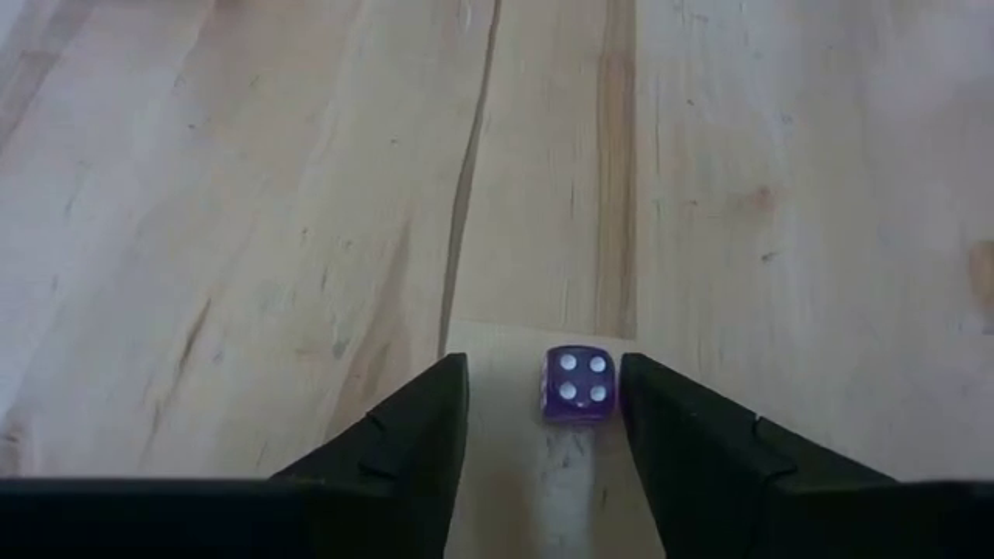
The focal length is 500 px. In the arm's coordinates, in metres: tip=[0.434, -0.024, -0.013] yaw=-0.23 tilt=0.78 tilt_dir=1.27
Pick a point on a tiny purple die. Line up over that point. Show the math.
Tiny purple die: at (578, 367)
Spot straight below the gripper: (547, 371)
Gap right in the image ≈ 0.006 m
Gap up in the image ≈ 0.000 m
Image right, in the arm's axes = (cos(yaw), sin(yaw)) = (cos(-0.23), sin(-0.23)) = (0.974, -0.228)
Image up, in the arm's axes = (-sin(yaw), cos(yaw)) = (0.228, 0.974)
Move = gap right × image right + gap up × image up = 0.006 × (0.974, -0.228) + 0.000 × (0.228, 0.974) = (0.006, -0.001) m
Target = tip + move = (0.434, -0.024) + (0.006, -0.001) = (0.440, -0.025) m
Length of the move = √(0.006² + (-0.001)²) = 0.006 m
Lined up before the move (within 0.02 m)? 0.006 < 0.02, so yes
